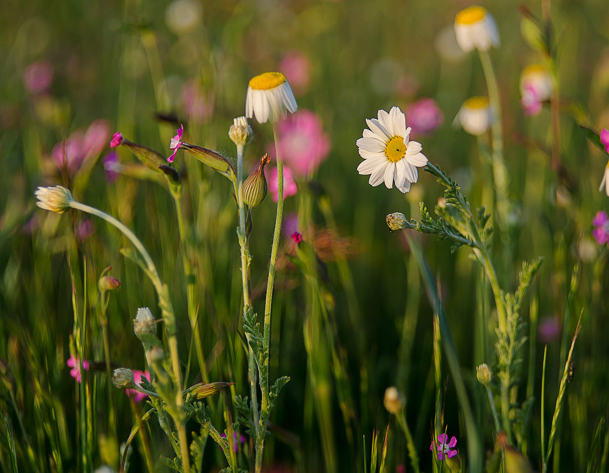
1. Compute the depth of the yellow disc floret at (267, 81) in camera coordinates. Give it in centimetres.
Close to 28.0 cm.
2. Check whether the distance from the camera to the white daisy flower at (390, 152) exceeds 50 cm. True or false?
False
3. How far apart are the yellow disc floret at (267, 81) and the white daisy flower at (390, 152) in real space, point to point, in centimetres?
approx 5.5 cm
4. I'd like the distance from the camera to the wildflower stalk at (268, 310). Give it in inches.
About 11.1 in from the camera.
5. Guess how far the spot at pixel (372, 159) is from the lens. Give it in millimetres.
296 mm.
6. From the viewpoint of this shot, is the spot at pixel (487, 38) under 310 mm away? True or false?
False
